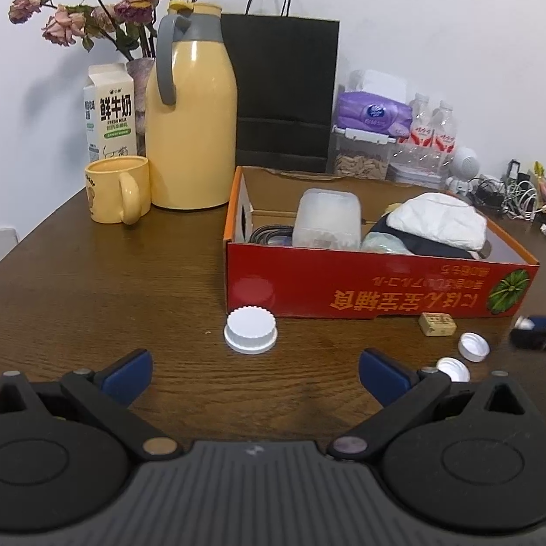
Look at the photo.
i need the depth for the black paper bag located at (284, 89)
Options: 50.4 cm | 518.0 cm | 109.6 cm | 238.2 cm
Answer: 50.4 cm
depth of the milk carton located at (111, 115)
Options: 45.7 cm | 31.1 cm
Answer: 45.7 cm
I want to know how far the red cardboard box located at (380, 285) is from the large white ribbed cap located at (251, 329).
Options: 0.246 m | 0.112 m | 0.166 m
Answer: 0.112 m
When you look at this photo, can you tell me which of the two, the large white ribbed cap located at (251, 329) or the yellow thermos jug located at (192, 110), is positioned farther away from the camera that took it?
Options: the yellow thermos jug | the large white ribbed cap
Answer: the yellow thermos jug
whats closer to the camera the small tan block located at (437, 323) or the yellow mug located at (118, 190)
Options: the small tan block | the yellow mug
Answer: the small tan block
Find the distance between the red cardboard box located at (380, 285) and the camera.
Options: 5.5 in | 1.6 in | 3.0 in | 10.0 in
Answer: 10.0 in
